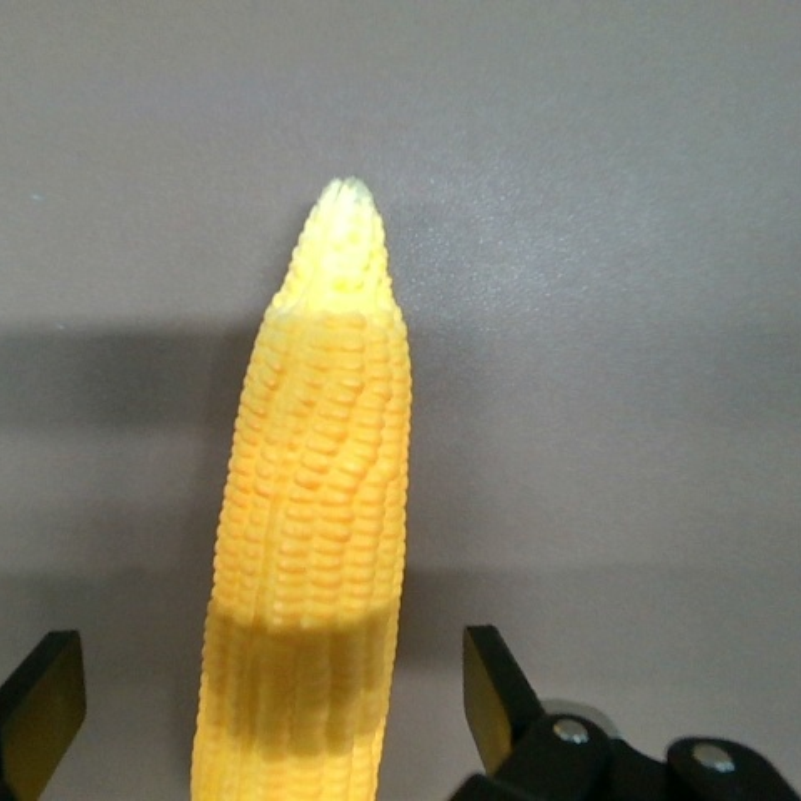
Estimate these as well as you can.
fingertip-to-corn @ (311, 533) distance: 4.3cm
